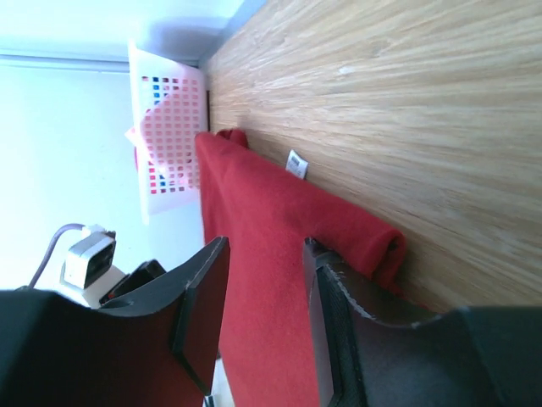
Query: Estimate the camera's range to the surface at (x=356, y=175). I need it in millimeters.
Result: 133 millimeters
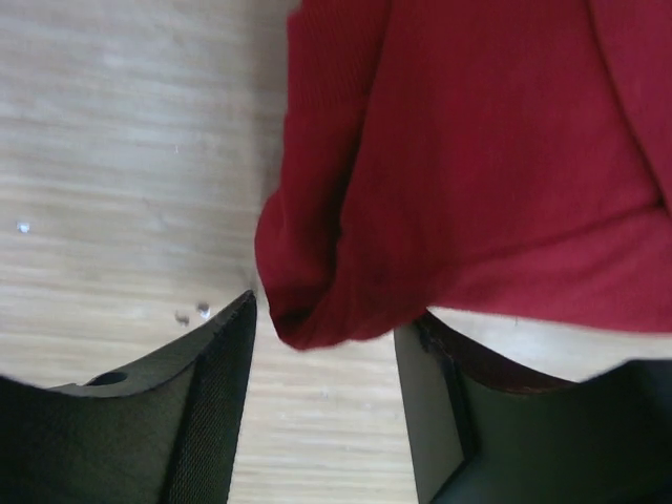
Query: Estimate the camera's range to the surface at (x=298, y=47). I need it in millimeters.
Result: 91 millimeters
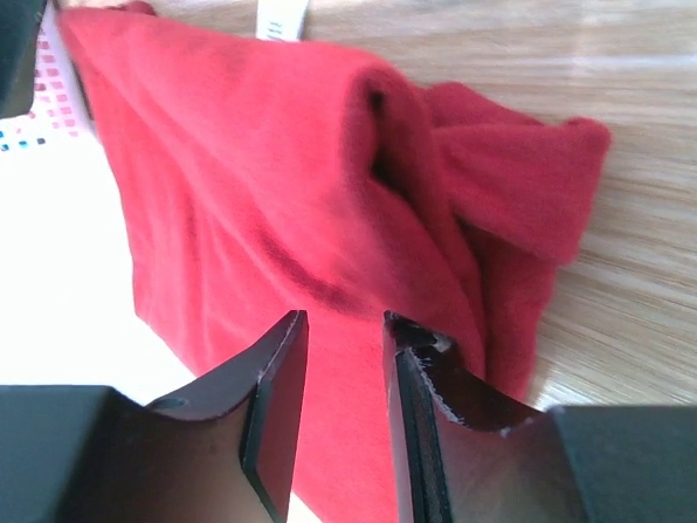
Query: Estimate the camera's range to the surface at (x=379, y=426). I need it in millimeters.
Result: 164 millimeters
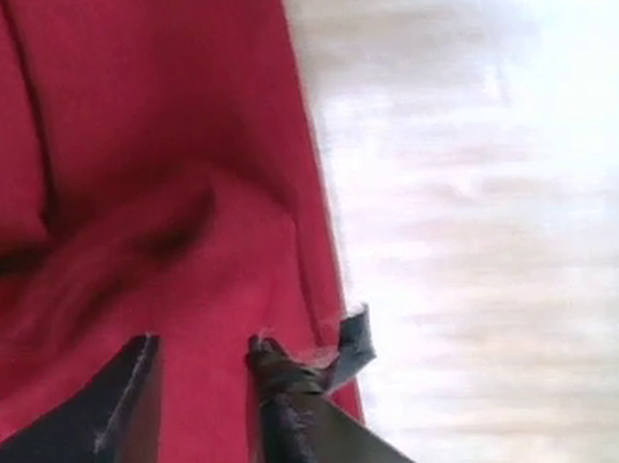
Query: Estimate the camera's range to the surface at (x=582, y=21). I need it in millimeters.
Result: 164 millimeters
